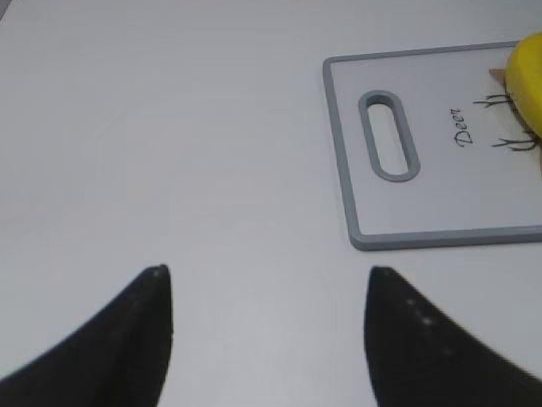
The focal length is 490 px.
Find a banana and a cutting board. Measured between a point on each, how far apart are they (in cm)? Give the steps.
Banana: at (541, 101), depth ≈ 40.5 cm
Cutting board: at (472, 179), depth ≈ 40.1 cm
Offset across the image ≈ 8.6 cm
Depth offset = 40.5 - 40.1 = 0.4 cm
Total distance = sqrt(offset across the image^2 + depth offset^2) = sqrt(8.6^2 + 0.4^2) = 8.6 cm
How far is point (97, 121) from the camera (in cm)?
48.5
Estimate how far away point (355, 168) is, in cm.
41.8
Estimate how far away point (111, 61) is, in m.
0.55
